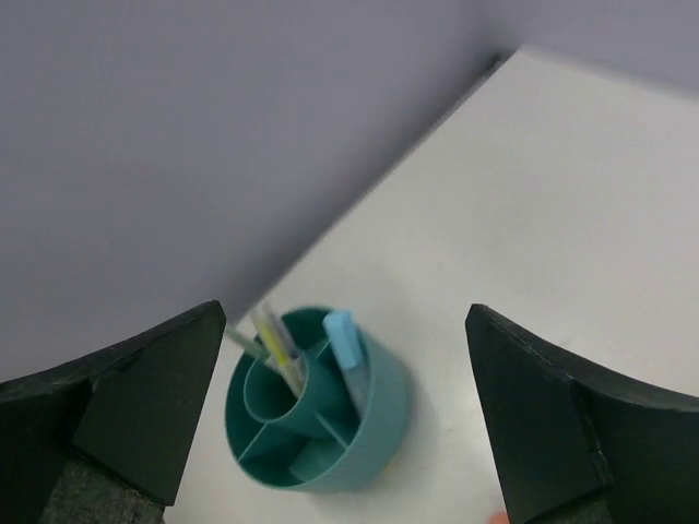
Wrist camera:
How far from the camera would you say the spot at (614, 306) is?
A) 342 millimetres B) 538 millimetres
A) 342 millimetres
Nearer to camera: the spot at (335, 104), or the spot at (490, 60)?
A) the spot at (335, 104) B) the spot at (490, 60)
A) the spot at (335, 104)
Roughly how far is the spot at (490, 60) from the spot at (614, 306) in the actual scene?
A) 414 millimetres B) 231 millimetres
A) 414 millimetres
